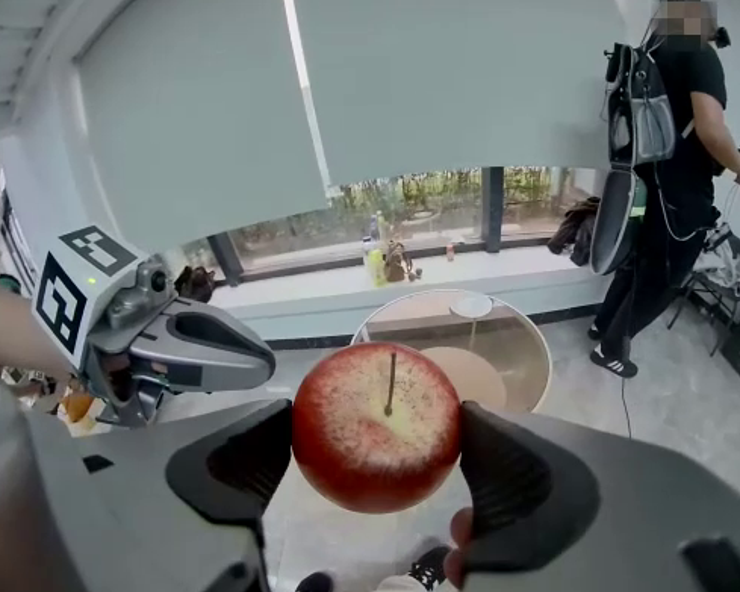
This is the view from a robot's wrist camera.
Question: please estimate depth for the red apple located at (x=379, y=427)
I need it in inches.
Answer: Around 3.7 inches

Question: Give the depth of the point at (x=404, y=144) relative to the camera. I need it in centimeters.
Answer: Around 96.4 centimeters

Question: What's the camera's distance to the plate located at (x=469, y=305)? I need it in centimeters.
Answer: Around 82.9 centimeters

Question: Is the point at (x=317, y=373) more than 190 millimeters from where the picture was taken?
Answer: No

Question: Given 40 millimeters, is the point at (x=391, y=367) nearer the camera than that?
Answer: No

